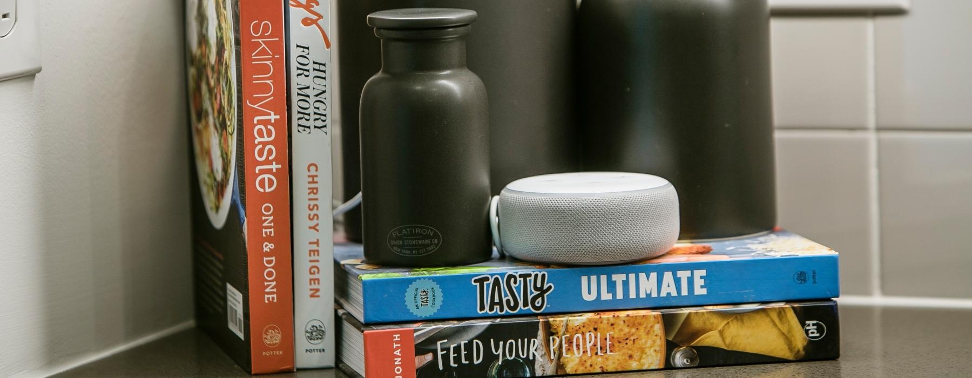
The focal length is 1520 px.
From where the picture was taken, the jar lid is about seventy-nine centimetres away.
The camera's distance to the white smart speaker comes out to seventy-nine centimetres.
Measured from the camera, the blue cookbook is eighty-one centimetres away.
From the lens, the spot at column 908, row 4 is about ninety-seven centimetres away.
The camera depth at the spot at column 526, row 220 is eighty-one centimetres.
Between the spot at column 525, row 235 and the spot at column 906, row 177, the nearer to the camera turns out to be the spot at column 525, row 235.
